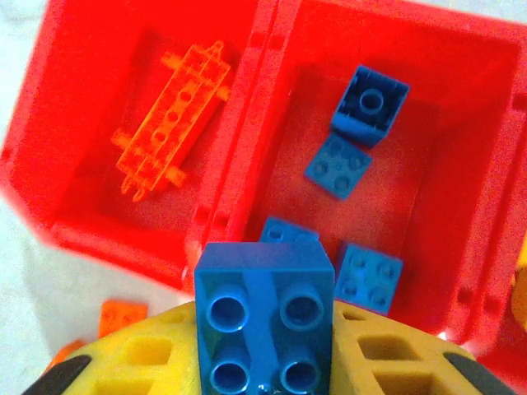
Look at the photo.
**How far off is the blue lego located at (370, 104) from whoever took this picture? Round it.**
The blue lego located at (370, 104) has a depth from the camera of 19 cm.

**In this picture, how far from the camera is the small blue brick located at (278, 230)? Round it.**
Along the camera's viewing axis, the small blue brick located at (278, 230) is 19 cm out.

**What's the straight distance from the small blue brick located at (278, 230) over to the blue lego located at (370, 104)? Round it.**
The Euclidean distance from the small blue brick located at (278, 230) to the blue lego located at (370, 104) measures 9 cm.

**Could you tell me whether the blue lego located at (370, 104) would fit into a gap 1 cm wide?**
no

